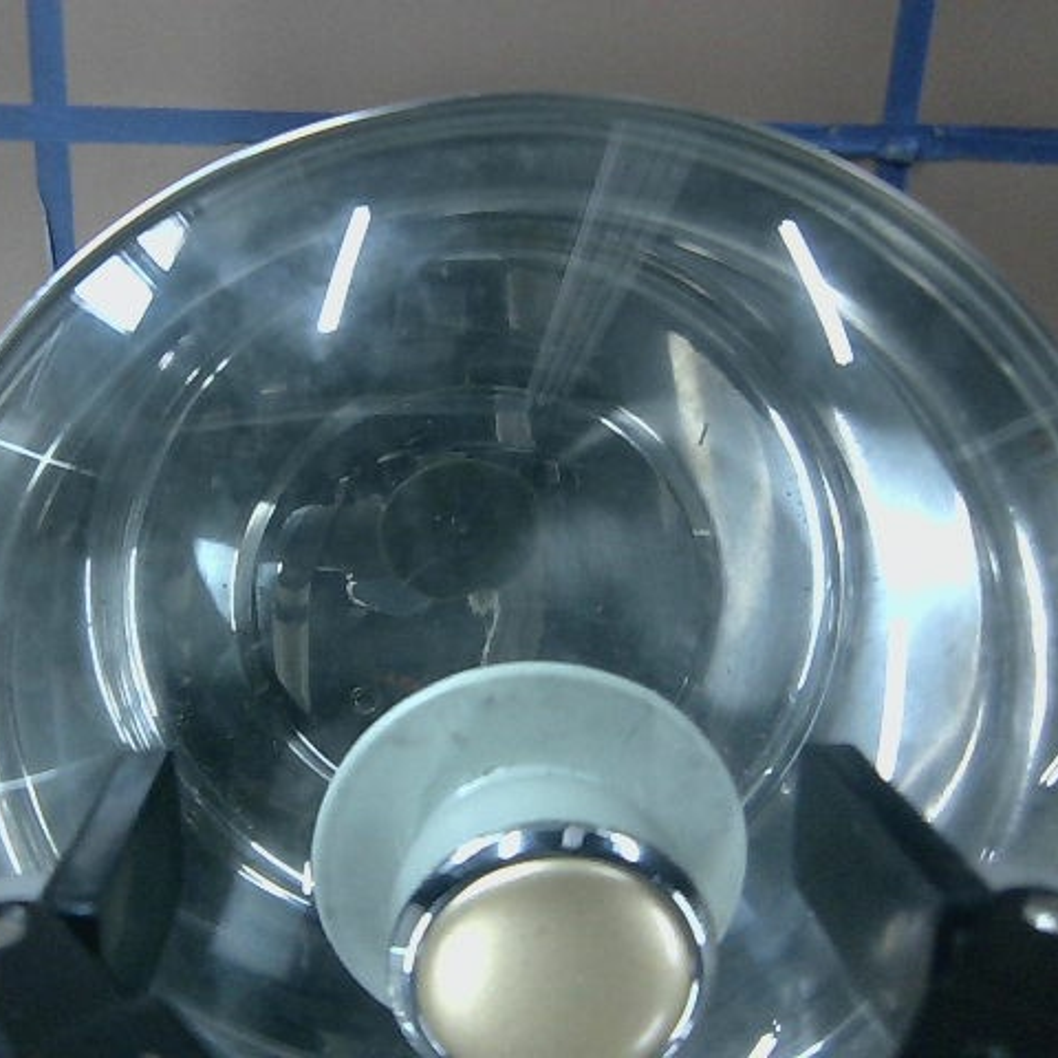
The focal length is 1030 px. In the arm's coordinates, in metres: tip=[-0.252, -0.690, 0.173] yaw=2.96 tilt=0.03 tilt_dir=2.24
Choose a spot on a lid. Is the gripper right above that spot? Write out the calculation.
Lid: pixel (801, 474)
Spot straight below the gripper: (484, 775)
Offset right in the image ~ 0.083 m
Offset up in the image ~ 0.028 m
Image right, in the arm's axes = (cos(yaw), sin(yaw)) = (cos(2.96), sin(2.96)) = (-0.984, 0.181)
Image up, in the arm's axes = (-sin(yaw), cos(yaw)) = (-0.181, -0.984)
Move = offset right * image right + offset up * image up = 0.083 * (-0.984, 0.181) + 0.028 * (-0.181, -0.984) = (-0.087, -0.013) m
Target = tip + move = (-0.252, -0.690) + (-0.087, -0.013) = (-0.339, -0.703) m
Distance to move = sqrt((-0.087)**2 + (-0.013)**2) = 0.088 m
Lined up (within 0.02 m)? 0.088 >= 0.02, so no
